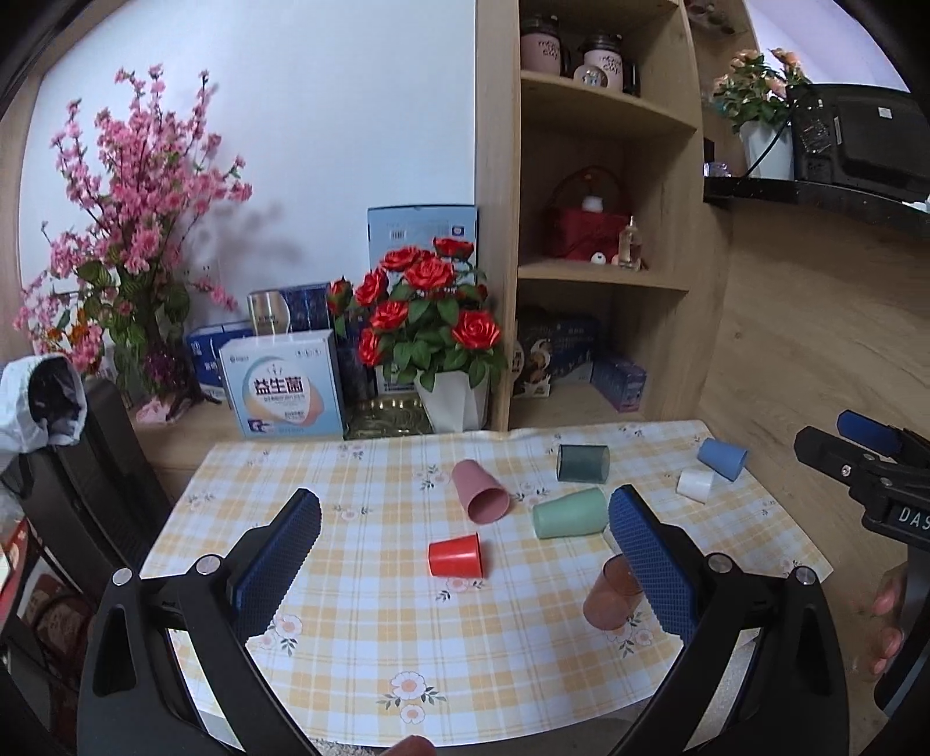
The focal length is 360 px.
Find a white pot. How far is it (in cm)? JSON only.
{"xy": [457, 407], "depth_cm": 73.1}
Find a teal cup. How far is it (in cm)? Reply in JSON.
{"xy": [579, 513], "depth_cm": 48.6}
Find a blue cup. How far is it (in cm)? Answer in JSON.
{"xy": [725, 457], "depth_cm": 59.2}
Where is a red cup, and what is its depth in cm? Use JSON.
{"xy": [457, 557], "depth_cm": 42.4}
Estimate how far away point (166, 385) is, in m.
0.84
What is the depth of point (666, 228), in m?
0.70
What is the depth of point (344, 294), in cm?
68.9
